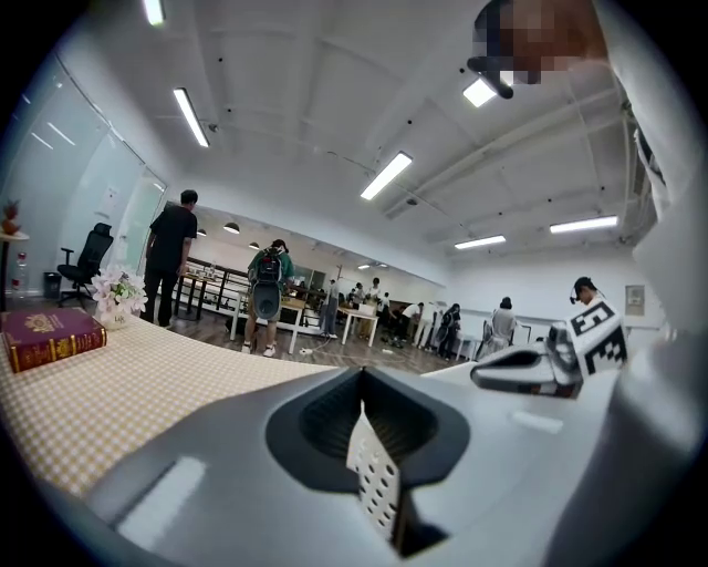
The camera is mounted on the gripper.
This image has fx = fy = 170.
| sensor-to-spot at pixel [476, 320] distance (cm) | 392 |
| range delta the spot at pixel [405, 227] minus the spot at pixel [387, 350] (cm) | 76 |
| farther of the spot at pixel [236, 237] and the spot at pixel [489, 334] | spot at pixel [236, 237] |
| the spot at pixel [427, 200] depth value (cm) | 316 |
| the spot at pixel [309, 179] depth estimate (cm) | 335 |
| line length the spot at pixel [427, 200] to the spot at pixel [489, 334] (cm) | 287 |
